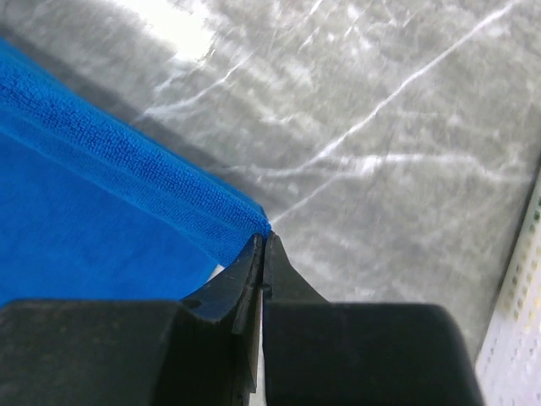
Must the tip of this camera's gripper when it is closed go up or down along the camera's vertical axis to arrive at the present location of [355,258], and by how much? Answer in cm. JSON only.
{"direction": "down", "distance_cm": 2.5}

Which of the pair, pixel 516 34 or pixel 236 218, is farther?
pixel 516 34

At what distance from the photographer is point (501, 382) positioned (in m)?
0.255

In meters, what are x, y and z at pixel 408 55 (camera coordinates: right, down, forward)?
(0.085, -0.095, 0.214)

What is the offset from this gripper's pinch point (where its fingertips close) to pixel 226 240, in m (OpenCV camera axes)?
(-0.017, -0.001, 0.000)

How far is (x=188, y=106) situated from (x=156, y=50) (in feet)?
0.121

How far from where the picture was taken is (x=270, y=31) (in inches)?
7.93

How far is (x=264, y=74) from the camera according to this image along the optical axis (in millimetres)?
208

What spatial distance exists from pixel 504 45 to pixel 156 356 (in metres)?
0.274

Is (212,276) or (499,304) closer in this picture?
(212,276)

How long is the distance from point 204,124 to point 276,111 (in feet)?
0.155

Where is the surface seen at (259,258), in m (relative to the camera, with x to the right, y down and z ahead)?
(-0.006, 0.020, 0.114)

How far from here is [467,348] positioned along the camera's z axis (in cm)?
29.3

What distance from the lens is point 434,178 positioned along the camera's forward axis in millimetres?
241

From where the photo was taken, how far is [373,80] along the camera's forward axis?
21.6cm

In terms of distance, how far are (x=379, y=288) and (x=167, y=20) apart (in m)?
0.239

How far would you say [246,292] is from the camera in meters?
0.085

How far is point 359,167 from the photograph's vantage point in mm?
233

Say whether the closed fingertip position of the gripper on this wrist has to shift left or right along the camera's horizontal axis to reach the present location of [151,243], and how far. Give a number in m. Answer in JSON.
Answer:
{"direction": "left", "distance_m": 0.079}

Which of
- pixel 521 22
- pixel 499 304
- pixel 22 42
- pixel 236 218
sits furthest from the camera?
pixel 499 304

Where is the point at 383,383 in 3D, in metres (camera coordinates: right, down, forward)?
(0.009, 0.016, 0.029)

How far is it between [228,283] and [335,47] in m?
0.175

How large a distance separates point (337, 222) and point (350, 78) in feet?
0.325

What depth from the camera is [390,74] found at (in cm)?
21.6

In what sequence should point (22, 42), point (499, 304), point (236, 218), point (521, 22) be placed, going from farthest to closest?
1. point (499, 304)
2. point (521, 22)
3. point (22, 42)
4. point (236, 218)

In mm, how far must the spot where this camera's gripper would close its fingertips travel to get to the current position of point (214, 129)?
99

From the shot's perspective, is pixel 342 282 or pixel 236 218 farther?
pixel 342 282
